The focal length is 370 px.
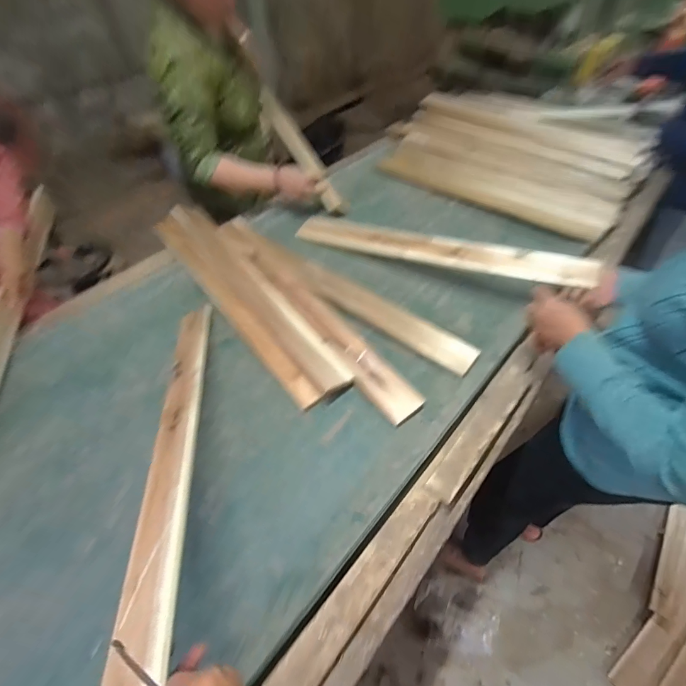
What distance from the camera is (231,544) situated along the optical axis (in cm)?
56.9

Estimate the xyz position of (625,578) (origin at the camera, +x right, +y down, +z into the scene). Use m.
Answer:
(0.932, 0.777, 1.224)

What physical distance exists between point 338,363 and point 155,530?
41.6 cm

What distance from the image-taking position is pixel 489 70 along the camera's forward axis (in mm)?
1928

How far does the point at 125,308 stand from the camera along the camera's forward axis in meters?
0.905

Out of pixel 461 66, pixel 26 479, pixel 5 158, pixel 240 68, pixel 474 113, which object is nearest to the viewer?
pixel 26 479

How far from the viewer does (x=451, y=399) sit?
694mm

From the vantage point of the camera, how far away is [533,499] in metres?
0.845

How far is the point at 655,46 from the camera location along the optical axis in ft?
5.711

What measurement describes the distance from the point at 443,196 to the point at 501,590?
49.97 inches

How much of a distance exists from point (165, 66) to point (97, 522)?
100.2cm

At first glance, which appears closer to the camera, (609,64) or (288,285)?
(288,285)

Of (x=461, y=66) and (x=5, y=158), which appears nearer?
(x=5, y=158)

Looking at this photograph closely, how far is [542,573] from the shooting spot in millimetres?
1225

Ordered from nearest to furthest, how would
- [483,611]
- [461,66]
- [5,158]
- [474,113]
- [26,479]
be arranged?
[26,479]
[5,158]
[483,611]
[474,113]
[461,66]

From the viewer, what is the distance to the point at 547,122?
1.354 meters

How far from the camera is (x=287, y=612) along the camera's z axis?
0.487m

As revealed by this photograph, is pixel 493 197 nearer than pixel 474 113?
Yes

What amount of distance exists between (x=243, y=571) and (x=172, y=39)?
114.0cm

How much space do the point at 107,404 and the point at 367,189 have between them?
3.086 feet

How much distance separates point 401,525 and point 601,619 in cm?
110.4

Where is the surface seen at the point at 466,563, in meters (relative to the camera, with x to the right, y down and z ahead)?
(0.399, 0.712, 1.198)

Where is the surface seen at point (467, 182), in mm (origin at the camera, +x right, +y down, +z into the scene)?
(402, -520, 1202)
